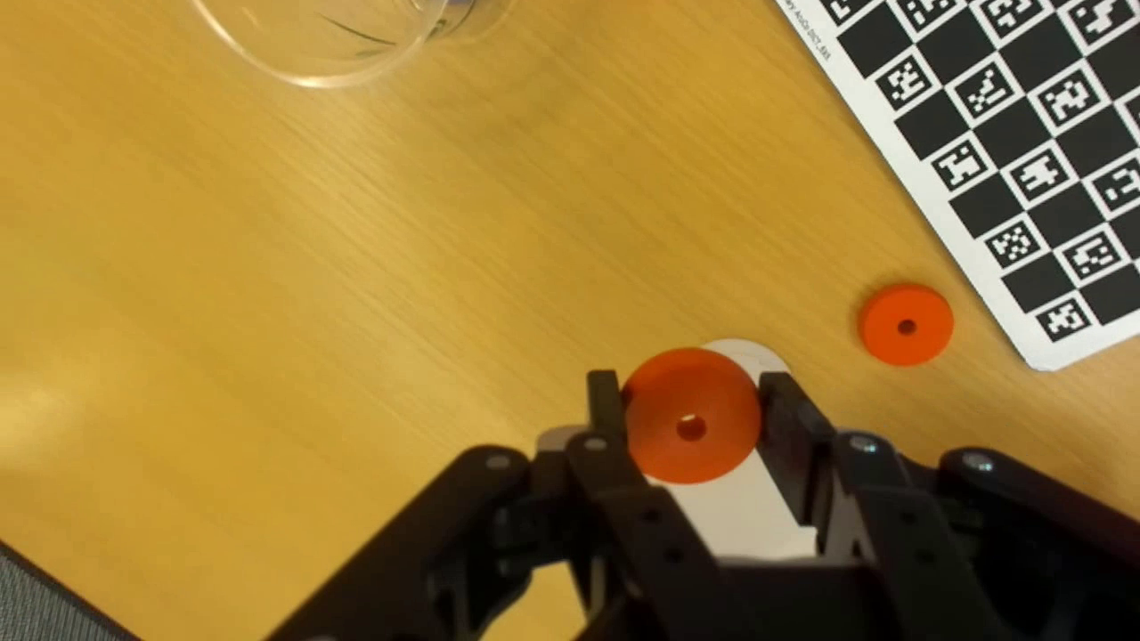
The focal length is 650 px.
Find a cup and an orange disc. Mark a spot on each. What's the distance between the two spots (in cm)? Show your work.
Cup: pixel (326, 43), depth: about 30.8 cm
Orange disc: pixel (690, 399), depth: about 16.2 cm
Difference in the image plane: about 20.9 cm
Depth difference = 30.8 - 16.2 = 14.6 cm
Total distance = sqrt(difference in the image plane^2 + depth difference^2) = sqrt(20.9^2 + 14.6^2) = 25.5 cm
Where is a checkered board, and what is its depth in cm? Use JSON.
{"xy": [987, 85], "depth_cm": 24.5}
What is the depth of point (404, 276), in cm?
34.3
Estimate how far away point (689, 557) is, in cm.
8.8
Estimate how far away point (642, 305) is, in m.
0.32
